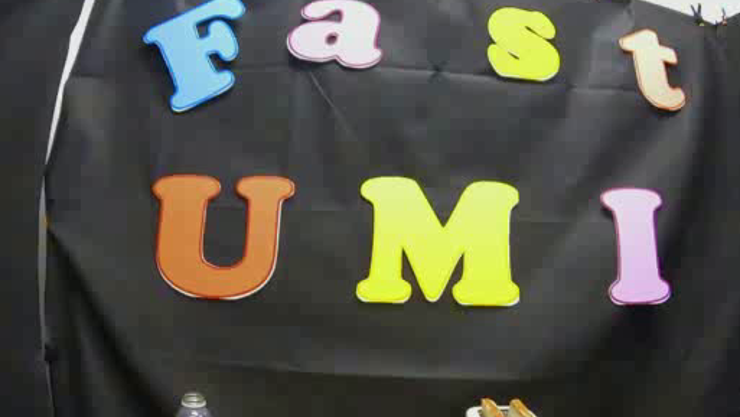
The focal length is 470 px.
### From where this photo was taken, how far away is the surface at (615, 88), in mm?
930 mm.

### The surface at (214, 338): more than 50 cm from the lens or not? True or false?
True.

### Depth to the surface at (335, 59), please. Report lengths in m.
0.971 m.

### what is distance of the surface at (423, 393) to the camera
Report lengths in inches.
32.1 in.

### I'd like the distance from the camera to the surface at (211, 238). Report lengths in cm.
87.2 cm.

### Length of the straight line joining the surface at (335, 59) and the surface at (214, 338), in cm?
71.3 cm.

